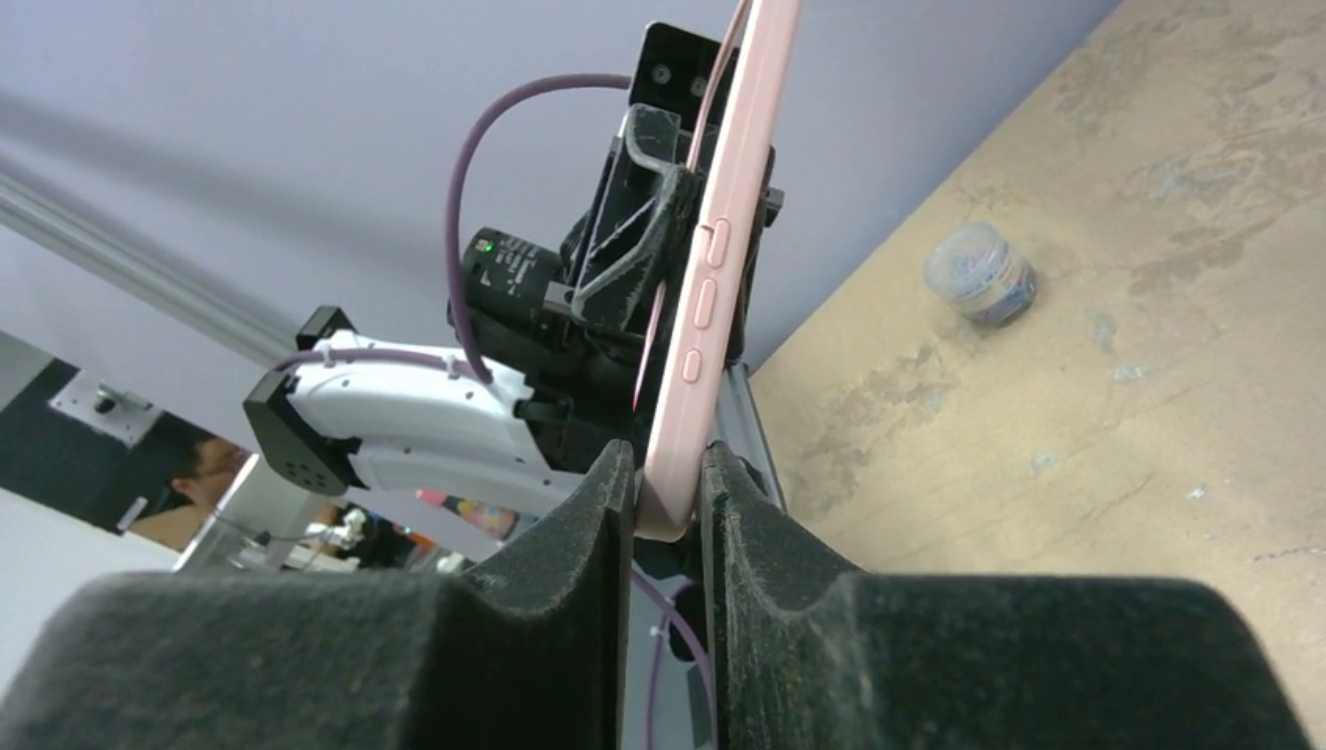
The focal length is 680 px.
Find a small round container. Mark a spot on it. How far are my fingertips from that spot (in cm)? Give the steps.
Where the fingertips would meet: pixel (668, 455), depth ≈ 15.0 cm
Small round container: pixel (978, 274), depth ≈ 46.1 cm
Forward = object depth - fingertip depth = 46.1 - 15.0 = 31.1 cm
Right of the fingertips ≈ 20.7 cm
Down from the fingertips ≈ -9.1 cm
Straight-line distance = sqrt(forward^2 + right^2 + down^2) = sqrt(31.1^2 + 20.7^2 + (-9.1)^2) = 38.5 cm
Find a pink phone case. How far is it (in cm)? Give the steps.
Location: (698, 347)
Edge pixels: (688, 261), (741, 273)
Size in the image = sqrt((741 - 688)^2 + (273 - 261)^2) = 54 px
Actual size ≈ 1.2 cm
Distance = focal length * actual size / size in the image = 680 * 1.2 / 54 = 15.1 cm
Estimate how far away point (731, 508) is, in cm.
10.1
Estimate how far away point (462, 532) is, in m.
1.082
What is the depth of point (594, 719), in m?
0.069
